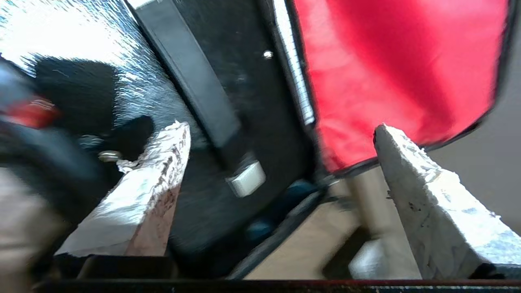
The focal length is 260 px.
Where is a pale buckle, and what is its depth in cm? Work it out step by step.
Location: (246, 180)
Edges: (233, 190), (263, 171)
Size in pixels = √((263 - 233)² + (190 - 171)²) = 36 px
True size ≈ 3.4 cm
Distance = focal length × true size / size in pixels = 260 × 3.4 / 36 = 24.6 cm
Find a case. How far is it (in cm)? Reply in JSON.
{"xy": [252, 93], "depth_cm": 23.5}
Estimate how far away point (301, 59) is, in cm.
25.0
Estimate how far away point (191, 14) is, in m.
0.193
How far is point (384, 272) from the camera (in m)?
0.644
